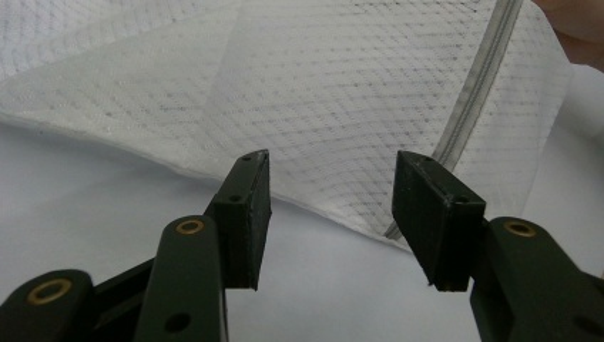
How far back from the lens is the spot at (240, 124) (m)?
about 0.175 meters
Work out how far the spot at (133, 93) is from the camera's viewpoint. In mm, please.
about 165 millimeters
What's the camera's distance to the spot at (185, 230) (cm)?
about 7.2 centimeters
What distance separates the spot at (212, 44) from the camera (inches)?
about 7.3 inches
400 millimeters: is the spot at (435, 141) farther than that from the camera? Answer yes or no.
no
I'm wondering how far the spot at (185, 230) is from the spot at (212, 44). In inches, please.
about 5.8 inches
